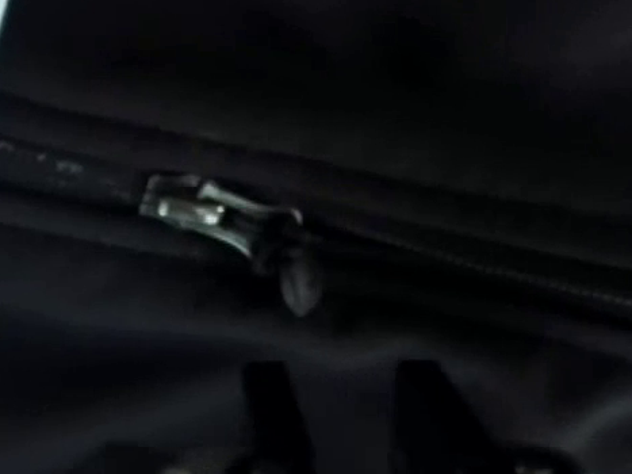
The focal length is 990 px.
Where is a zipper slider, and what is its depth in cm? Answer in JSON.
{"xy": [190, 203], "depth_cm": 16.9}
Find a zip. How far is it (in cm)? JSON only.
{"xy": [280, 237], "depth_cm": 17.3}
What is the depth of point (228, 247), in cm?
17.4
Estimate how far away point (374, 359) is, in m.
0.186
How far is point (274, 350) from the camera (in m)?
0.184
